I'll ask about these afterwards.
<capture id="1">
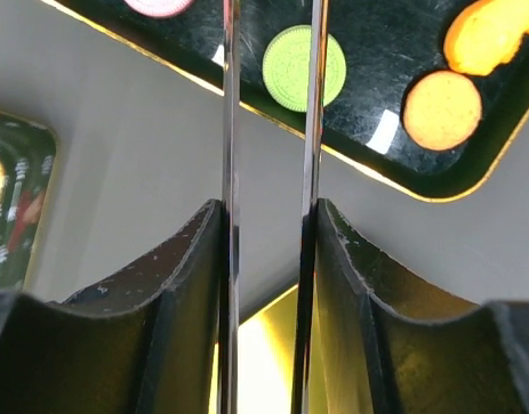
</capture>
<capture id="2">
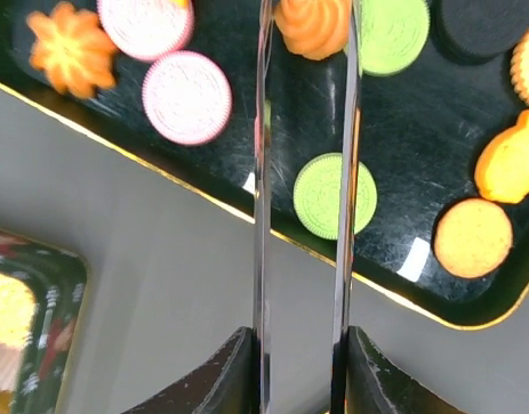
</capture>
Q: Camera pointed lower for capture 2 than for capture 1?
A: no
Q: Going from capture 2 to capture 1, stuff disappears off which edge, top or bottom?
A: top
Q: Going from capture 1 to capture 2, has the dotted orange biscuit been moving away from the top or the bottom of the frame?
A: the top
